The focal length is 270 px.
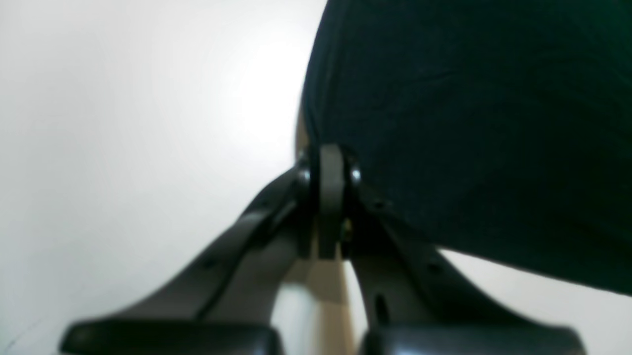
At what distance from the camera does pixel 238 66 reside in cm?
14.2

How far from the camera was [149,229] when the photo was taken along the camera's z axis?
0.119 m

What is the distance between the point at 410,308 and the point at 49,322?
140 mm

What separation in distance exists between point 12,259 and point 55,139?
52 millimetres

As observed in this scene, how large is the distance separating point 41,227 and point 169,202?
0.051m

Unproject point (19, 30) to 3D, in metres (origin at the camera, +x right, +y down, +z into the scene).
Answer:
(-0.144, -0.072, 0.124)

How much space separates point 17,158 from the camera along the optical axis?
0.374 ft

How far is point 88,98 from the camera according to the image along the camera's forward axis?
12.5 cm

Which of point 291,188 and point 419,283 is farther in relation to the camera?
point 291,188

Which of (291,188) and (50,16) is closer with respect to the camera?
(291,188)

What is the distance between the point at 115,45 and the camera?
13.2 cm

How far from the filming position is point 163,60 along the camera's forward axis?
0.443 ft

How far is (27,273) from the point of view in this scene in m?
0.107

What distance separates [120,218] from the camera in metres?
0.118

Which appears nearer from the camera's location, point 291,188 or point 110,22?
point 291,188

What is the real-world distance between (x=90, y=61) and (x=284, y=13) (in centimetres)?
10.2

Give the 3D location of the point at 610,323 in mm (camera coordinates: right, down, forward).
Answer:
(159, 79, 144)

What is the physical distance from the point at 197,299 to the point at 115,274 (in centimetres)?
9.1

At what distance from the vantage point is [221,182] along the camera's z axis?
128 mm

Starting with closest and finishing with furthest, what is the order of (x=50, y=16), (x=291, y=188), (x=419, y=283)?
(x=419, y=283)
(x=291, y=188)
(x=50, y=16)

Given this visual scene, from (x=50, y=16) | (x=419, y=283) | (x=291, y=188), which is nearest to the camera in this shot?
(x=419, y=283)

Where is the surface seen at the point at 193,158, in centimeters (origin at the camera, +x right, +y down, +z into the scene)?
(-6.1, -1.0, 12.8)

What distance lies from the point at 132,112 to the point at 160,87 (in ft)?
0.059
